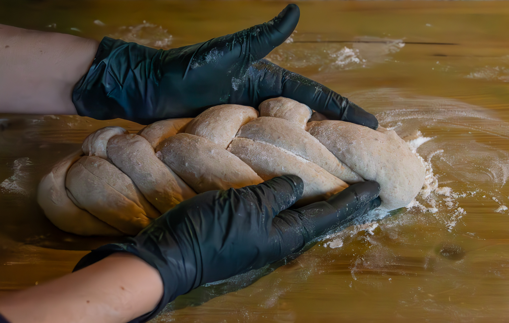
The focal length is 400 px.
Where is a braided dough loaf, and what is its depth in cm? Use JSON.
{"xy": [221, 165], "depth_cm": 28.1}
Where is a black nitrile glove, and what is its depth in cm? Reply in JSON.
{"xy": [202, 78], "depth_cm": 32.1}
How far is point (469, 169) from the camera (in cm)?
34.4
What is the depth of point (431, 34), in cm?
45.6
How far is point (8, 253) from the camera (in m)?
0.291
